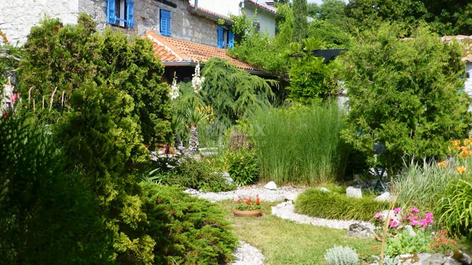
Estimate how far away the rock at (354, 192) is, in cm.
718.0
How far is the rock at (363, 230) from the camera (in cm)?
588.7
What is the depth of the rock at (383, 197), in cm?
670.5
